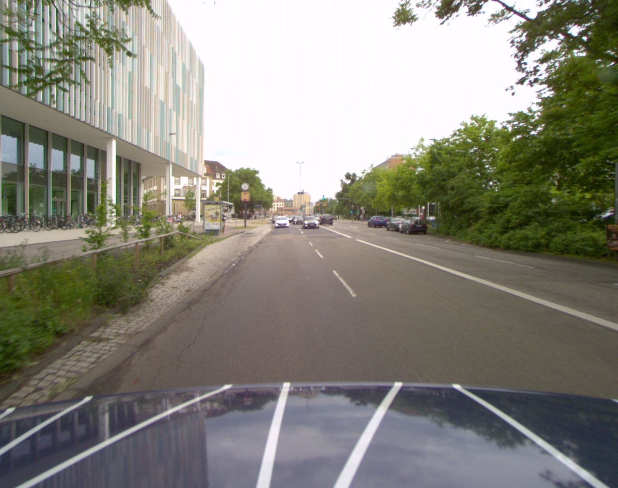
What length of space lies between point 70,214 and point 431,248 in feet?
81.8

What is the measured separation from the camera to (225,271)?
10.3 meters

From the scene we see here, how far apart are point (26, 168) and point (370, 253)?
26.1 meters

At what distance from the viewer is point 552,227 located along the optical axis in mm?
15174

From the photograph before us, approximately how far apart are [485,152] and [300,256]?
85.3 feet

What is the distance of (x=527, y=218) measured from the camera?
16242 millimetres

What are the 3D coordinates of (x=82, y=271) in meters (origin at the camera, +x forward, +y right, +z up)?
(5.49, -3.92, -0.47)

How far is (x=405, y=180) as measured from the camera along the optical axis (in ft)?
154

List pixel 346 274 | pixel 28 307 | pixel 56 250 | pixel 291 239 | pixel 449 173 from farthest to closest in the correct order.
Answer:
pixel 449 173
pixel 291 239
pixel 56 250
pixel 346 274
pixel 28 307

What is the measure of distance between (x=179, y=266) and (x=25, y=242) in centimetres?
1053

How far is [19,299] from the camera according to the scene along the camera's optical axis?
4593mm

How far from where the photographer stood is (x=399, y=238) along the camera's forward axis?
83.0 feet

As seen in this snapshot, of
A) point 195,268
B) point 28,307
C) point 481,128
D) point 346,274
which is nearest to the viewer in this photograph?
point 28,307

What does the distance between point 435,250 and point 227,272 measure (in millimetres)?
10928

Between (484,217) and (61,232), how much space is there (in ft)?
87.1

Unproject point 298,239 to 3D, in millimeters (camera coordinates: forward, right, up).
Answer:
(23713, -816, 394)

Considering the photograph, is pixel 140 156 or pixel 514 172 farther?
pixel 140 156

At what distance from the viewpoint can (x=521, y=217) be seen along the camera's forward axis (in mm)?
16615

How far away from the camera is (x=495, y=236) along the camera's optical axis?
17776mm

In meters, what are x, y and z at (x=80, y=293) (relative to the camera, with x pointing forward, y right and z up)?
(4.81, -3.43, -0.74)

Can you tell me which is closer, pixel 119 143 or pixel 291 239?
pixel 291 239

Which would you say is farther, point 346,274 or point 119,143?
point 119,143

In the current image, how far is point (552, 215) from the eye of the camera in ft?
52.1
